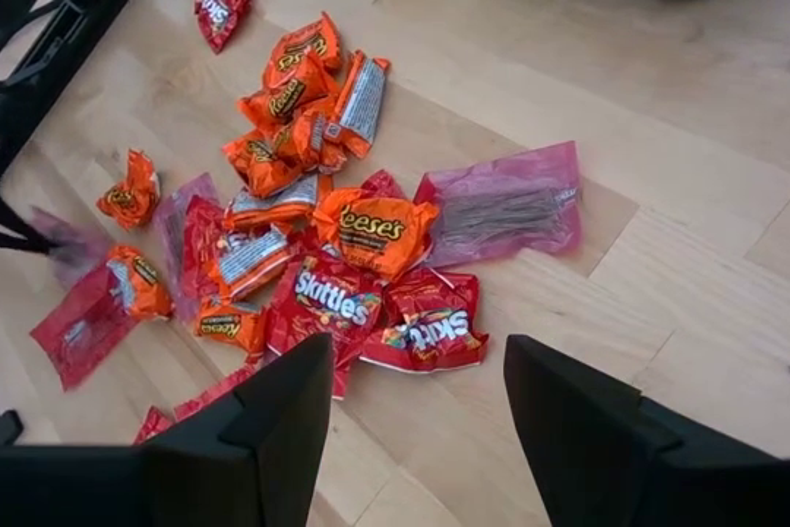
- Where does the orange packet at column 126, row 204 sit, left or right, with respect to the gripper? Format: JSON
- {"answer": "left"}
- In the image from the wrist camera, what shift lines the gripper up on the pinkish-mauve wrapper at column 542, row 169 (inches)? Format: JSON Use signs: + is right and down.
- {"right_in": 3.2, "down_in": -0.6}
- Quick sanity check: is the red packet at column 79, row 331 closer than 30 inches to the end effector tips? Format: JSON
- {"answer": true}
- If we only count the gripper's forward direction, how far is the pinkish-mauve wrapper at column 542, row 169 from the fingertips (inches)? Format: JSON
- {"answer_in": 6.7}
